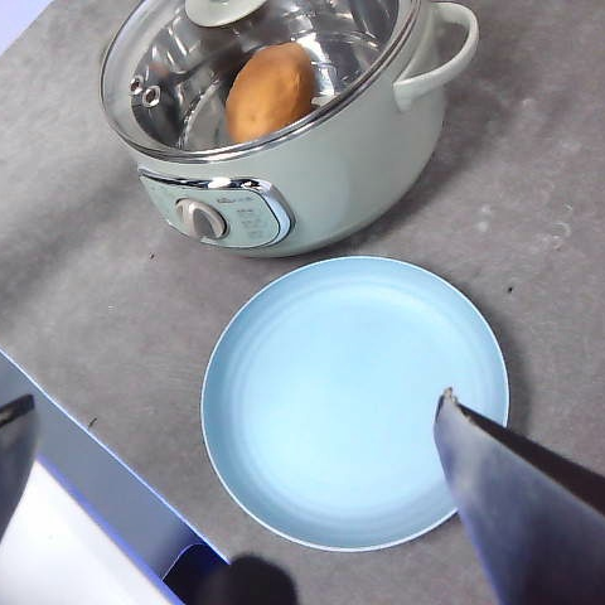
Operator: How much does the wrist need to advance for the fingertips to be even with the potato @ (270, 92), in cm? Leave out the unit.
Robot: 33.4
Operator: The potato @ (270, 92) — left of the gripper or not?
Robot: No.
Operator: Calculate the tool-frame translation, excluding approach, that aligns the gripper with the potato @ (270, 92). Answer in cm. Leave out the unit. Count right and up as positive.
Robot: 2.4, 6.4
